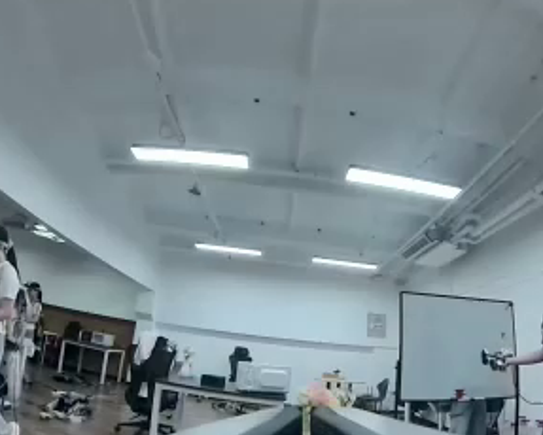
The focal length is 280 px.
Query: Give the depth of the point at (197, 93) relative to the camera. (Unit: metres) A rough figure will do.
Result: 3.4 meters
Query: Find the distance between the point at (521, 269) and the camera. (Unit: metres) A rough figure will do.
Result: 2.9 meters
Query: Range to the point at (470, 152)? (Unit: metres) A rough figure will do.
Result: 3.3 meters
